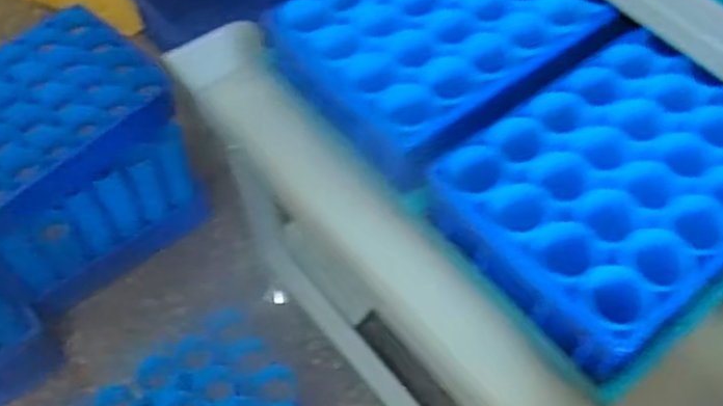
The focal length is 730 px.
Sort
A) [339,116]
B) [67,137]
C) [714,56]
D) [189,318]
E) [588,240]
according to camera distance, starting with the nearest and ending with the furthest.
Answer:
[588,240]
[714,56]
[339,116]
[67,137]
[189,318]

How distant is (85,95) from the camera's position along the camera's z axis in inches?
53.91

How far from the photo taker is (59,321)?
144.3 centimetres

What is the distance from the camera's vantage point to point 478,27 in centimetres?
92.3

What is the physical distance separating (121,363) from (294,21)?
2.491 feet

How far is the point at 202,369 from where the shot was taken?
1153mm

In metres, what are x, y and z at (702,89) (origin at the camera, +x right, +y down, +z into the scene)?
(0.402, -0.134, 0.842)

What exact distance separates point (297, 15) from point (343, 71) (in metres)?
0.122

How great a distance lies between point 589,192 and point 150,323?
3.369 ft

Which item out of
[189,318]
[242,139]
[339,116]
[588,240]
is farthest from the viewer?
[189,318]

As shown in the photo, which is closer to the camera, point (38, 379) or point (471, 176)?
point (471, 176)

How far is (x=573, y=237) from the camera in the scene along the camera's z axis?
28.14 inches

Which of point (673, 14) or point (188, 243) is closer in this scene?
point (673, 14)

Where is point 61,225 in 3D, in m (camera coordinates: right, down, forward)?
(-0.546, 0.042, 1.364)

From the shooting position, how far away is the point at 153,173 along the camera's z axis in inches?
59.54

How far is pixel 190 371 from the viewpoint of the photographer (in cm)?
115.4

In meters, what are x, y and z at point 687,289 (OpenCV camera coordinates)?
(0.318, 0.084, 0.695)

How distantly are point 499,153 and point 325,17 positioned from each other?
1.012ft

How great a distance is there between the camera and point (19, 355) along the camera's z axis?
1.352m

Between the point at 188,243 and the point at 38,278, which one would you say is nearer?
the point at 38,278

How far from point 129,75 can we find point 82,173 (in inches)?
8.25

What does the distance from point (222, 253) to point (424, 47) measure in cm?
78.7

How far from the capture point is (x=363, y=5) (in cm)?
94.8
